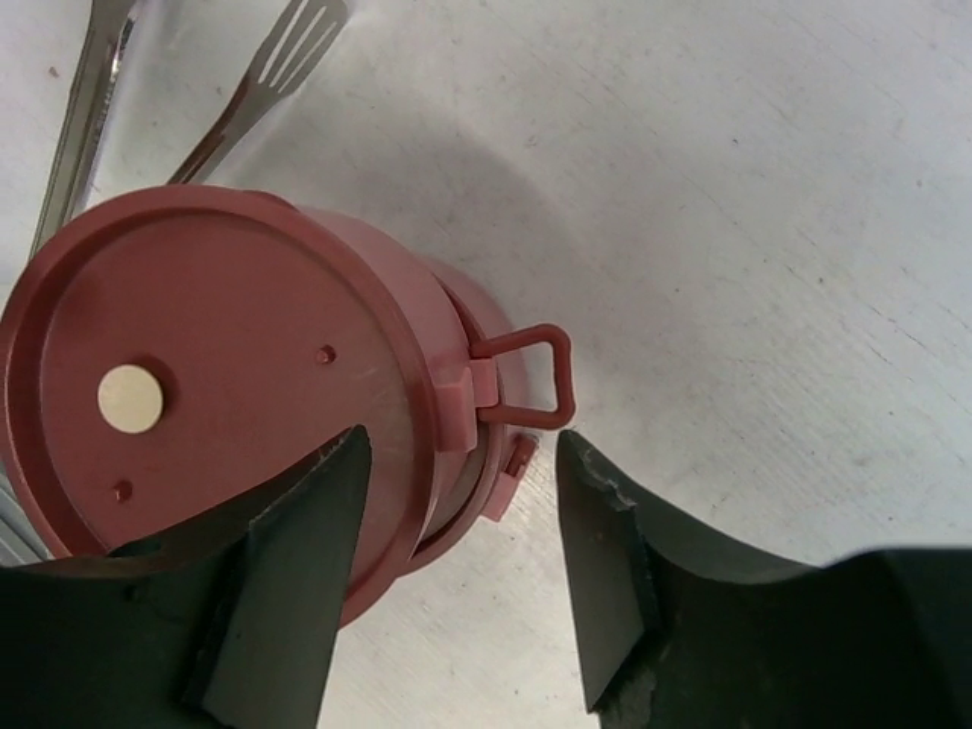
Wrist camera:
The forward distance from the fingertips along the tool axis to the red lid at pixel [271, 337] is 3.9 centimeters.
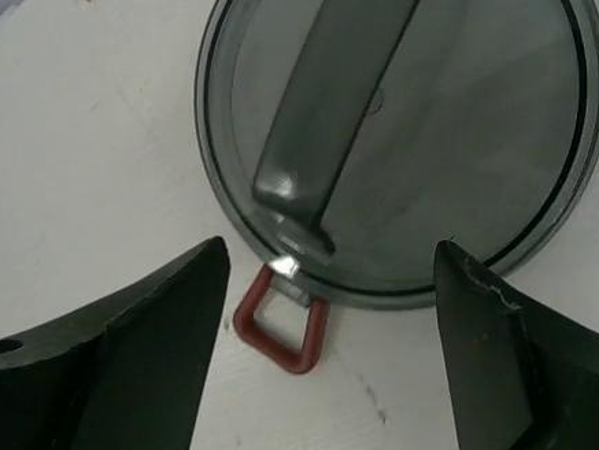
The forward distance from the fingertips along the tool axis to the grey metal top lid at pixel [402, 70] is 6.0 centimeters.
